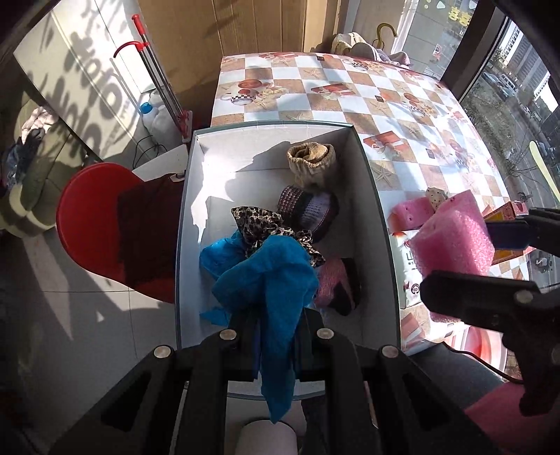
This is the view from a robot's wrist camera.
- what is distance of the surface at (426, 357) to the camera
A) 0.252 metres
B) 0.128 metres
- A
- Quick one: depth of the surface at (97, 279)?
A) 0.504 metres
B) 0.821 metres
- B
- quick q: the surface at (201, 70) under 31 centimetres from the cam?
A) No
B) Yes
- A
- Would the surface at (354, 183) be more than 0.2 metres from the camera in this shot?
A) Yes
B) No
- A
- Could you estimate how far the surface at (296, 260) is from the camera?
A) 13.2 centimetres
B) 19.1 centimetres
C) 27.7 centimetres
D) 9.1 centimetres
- D
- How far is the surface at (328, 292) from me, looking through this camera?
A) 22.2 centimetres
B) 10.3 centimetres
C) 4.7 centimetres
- A
